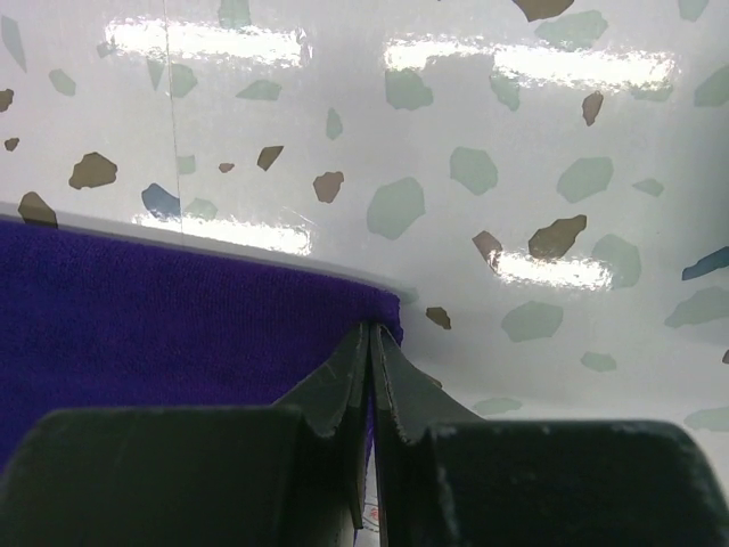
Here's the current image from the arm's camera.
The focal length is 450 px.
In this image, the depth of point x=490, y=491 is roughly 3.0 cm.
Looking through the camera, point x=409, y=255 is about 14.5 cm away.
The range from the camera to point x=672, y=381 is 14.8 cm.
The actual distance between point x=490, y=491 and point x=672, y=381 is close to 15.1 cm.
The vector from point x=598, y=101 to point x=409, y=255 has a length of 6.9 cm.
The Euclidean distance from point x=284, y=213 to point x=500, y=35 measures 8.1 cm.
